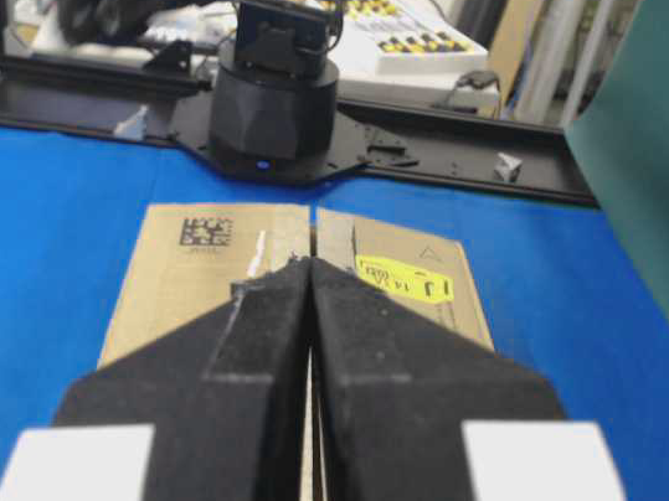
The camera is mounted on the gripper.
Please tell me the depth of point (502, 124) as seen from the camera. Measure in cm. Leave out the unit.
98.1
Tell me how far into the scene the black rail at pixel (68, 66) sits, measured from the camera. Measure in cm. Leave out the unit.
92.1
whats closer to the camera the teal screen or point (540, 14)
teal screen
